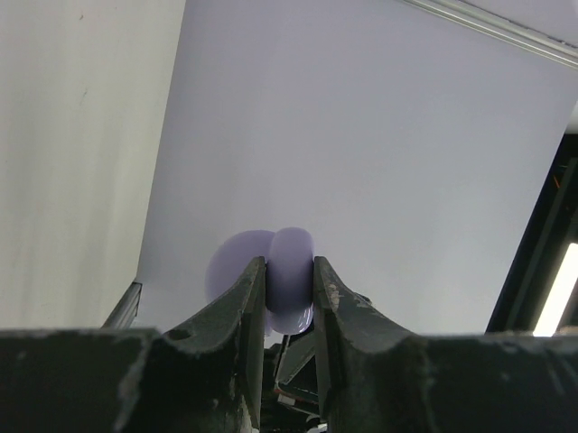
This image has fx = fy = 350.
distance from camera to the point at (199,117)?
71 centimeters
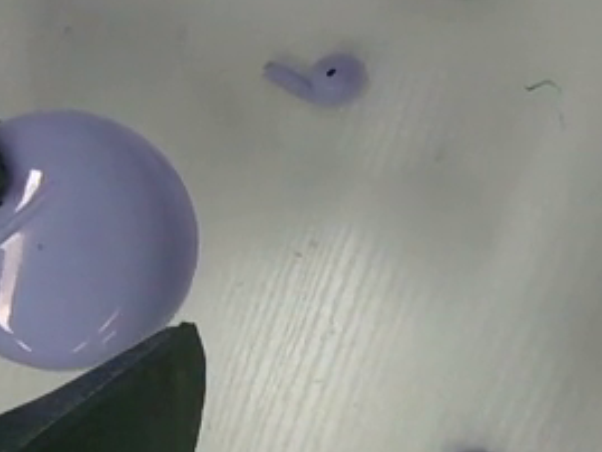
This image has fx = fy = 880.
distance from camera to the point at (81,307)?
17 centimeters
